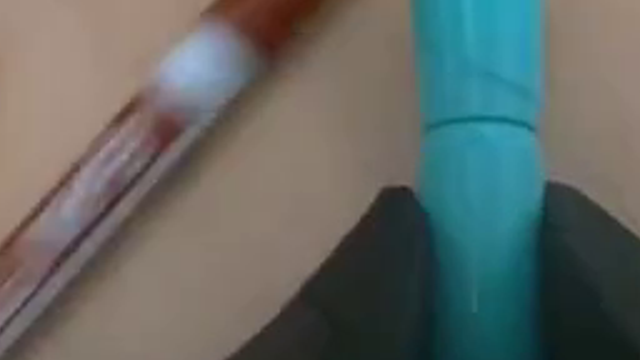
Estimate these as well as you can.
the brown marker at 226,61 depth (from camera) (millimetres):
105
point 158,71 range from camera (millimetres):
107
point 38,301 distance to camera (millimetres):
106
Euclidean the brown marker at 226,61–the teal marker at 473,61 (millimetres):
32
point 203,308 depth estimate (millimetres):
106
viewer distance to the teal marker at 473,61 (millimetres):
94
range to point 608,48 (millimetres):
104
point 228,31 z-depth (millimetres):
105
